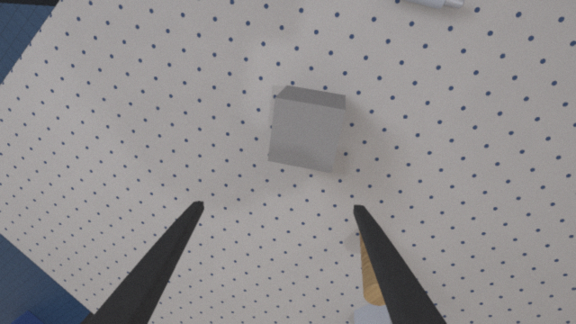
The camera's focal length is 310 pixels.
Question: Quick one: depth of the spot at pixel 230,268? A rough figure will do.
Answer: 296 millimeters.

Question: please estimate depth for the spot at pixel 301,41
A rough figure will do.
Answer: 204 millimeters.

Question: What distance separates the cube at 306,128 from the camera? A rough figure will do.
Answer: 184 millimeters.

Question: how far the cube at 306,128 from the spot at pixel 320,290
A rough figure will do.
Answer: 175 millimeters.

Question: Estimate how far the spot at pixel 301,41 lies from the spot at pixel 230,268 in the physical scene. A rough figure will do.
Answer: 213 millimeters.

